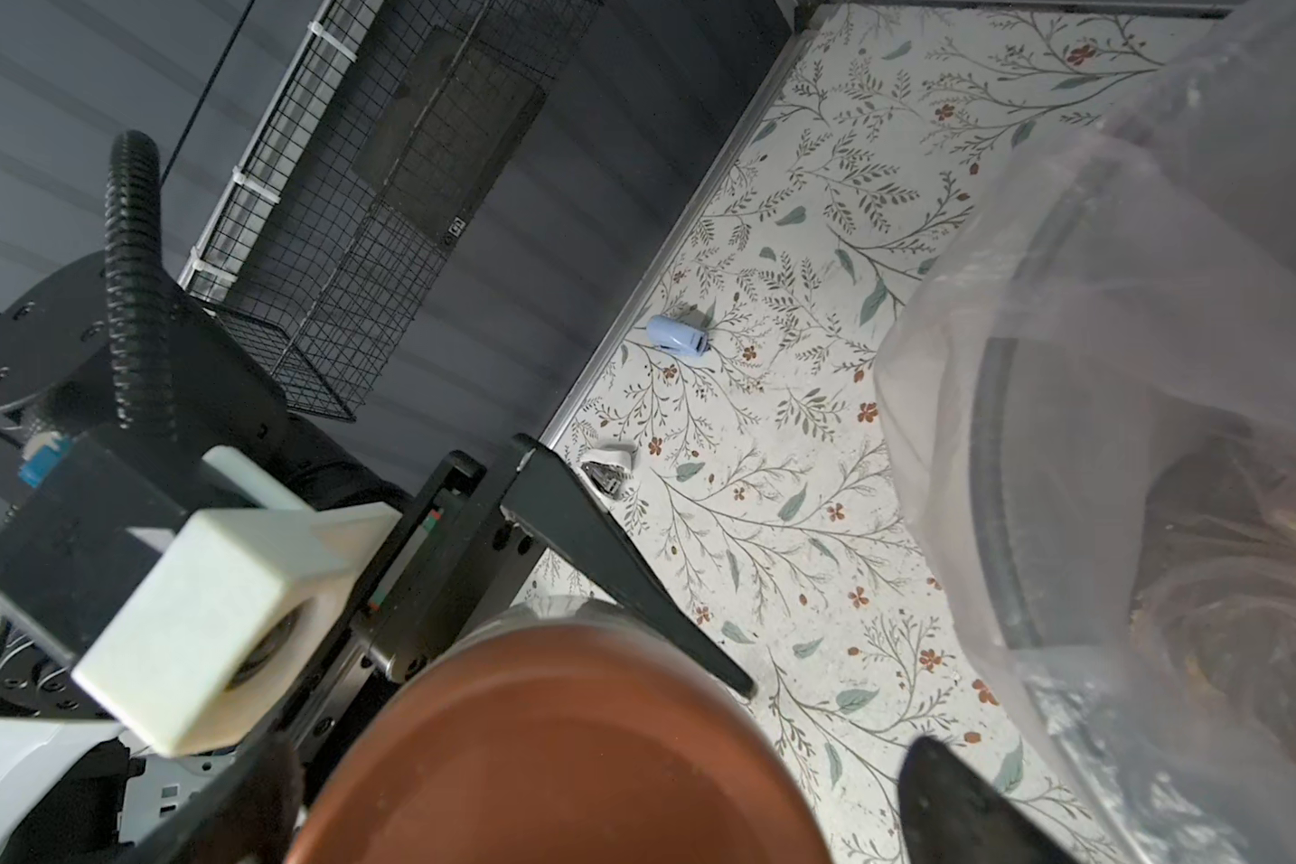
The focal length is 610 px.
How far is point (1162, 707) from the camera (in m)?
0.140
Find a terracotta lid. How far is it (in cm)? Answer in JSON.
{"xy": [563, 817], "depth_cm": 7.8}
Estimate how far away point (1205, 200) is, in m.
0.179
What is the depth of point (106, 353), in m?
0.158
